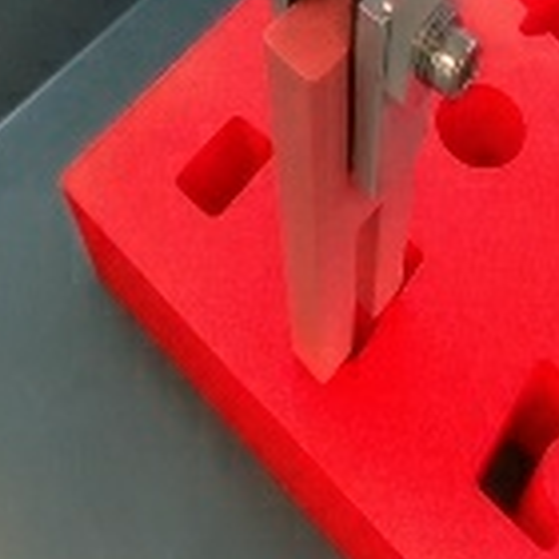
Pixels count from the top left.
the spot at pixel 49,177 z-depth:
31 centimetres
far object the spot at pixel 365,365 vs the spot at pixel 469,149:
the spot at pixel 469,149
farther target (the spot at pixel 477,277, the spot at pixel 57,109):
the spot at pixel 57,109
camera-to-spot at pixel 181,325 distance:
22 centimetres
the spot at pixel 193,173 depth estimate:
25 centimetres
